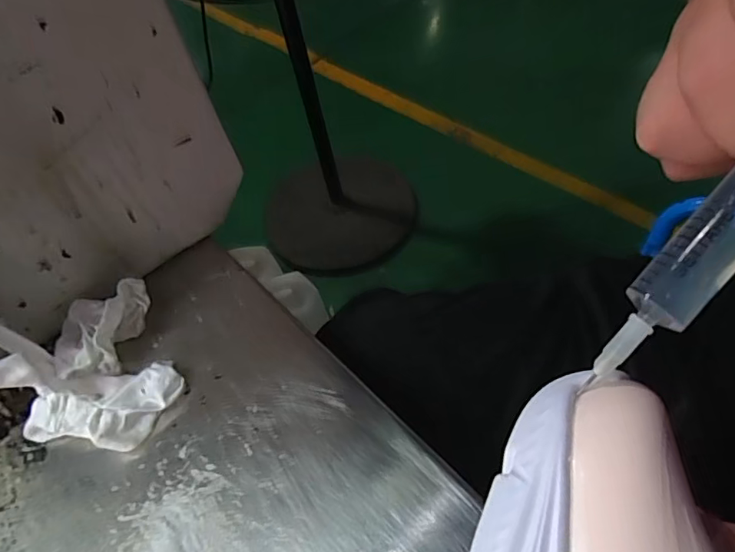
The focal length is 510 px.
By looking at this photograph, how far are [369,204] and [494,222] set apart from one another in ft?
1.119

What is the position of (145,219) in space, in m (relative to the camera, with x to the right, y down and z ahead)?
(-0.145, -0.038, 0.347)

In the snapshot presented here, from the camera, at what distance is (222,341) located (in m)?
0.326

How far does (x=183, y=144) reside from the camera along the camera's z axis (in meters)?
0.332

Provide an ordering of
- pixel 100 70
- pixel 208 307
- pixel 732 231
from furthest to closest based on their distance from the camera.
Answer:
pixel 208 307, pixel 100 70, pixel 732 231

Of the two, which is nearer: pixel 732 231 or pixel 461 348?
pixel 732 231

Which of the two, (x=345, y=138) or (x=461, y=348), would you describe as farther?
(x=345, y=138)

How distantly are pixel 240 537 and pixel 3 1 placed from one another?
0.269 meters

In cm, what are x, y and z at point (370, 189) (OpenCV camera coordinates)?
(1.2, -23.8, 139.3)

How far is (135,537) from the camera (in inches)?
10.35

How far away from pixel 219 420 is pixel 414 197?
117.0cm

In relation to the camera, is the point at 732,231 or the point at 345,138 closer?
the point at 732,231

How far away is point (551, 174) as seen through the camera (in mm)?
1388

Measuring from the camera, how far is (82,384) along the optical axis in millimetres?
293

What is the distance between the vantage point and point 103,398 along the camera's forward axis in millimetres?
296

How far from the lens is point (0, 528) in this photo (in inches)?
10.98

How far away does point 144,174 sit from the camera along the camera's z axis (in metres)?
0.328

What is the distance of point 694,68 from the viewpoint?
13.7 centimetres

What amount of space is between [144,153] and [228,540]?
0.736 feet

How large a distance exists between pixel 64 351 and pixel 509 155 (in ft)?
4.589

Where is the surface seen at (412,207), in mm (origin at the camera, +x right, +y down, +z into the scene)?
(127, -186, 1379)

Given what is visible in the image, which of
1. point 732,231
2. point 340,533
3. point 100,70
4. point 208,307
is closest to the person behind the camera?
point 732,231

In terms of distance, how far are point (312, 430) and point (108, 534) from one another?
0.110m
